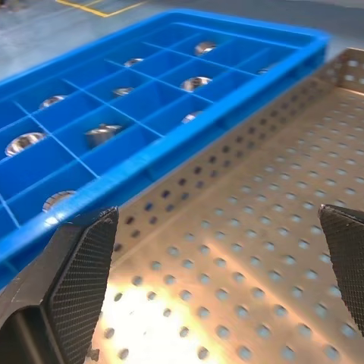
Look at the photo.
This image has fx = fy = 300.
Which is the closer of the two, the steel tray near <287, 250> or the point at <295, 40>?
The steel tray near <287, 250>.

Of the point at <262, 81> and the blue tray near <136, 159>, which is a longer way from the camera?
The point at <262, 81>.

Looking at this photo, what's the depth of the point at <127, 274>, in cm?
About 21.9 centimetres.

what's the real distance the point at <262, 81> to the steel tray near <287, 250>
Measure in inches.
About 6.1 inches.

